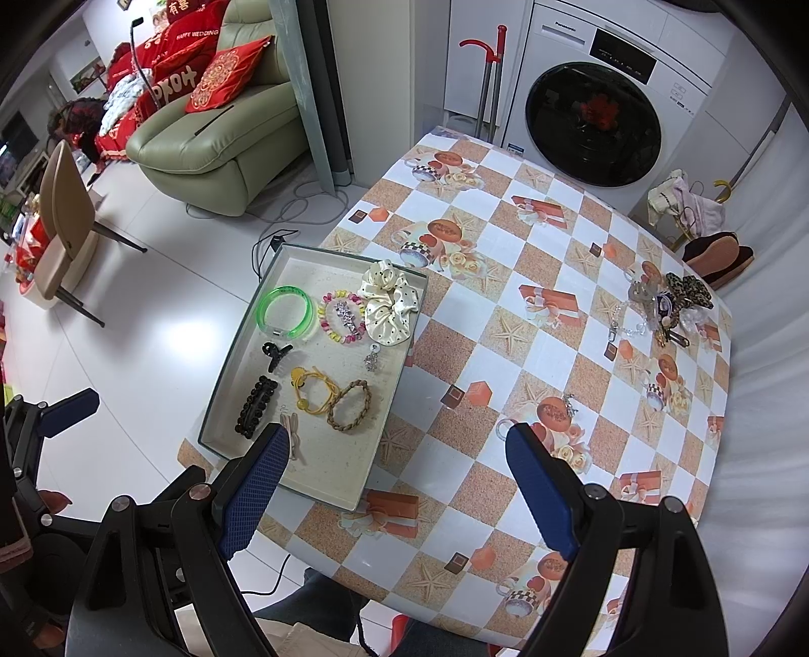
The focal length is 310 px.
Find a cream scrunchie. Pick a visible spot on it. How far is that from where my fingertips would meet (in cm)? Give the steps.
Where the fingertips would meet: at (399, 431), depth ≈ 12.9 cm
Cream scrunchie: at (390, 303), depth ≈ 37.9 cm
Forward = object depth - fingertip depth = 37.9 - 12.9 = 25.0 cm
Right of the fingertips ≈ -0.9 cm
Down from the fingertips ≈ -8.7 cm
Distance = sqrt(forward^2 + right^2 + down^2) = sqrt(25.0^2 + (-0.9)^2 + (-8.7)^2) = 26.5 cm
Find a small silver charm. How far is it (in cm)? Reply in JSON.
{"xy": [569, 405], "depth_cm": 35.3}
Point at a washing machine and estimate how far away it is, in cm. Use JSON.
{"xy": [597, 116], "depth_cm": 63.1}
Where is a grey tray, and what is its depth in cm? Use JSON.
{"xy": [337, 459], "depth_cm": 33.9}
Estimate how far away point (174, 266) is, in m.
1.125
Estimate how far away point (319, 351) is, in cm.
38.0
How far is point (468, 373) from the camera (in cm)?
37.3
